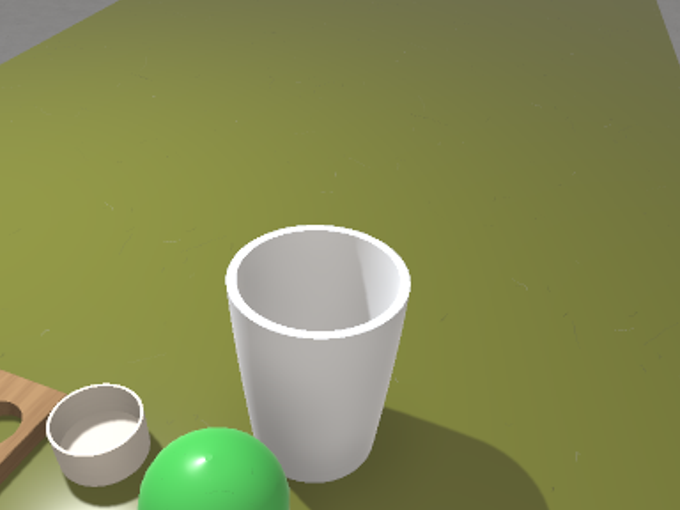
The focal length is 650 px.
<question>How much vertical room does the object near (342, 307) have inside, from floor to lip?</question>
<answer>Around 10cm.</answer>
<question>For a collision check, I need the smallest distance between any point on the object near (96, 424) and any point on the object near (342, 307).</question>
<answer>Around 5cm.</answer>
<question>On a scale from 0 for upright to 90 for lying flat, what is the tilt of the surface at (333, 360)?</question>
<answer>Around 2°.</answer>
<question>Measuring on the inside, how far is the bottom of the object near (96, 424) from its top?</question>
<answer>Around 2cm.</answer>
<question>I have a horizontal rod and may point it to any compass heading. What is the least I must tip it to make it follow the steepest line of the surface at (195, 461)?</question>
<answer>Around 9°.</answer>
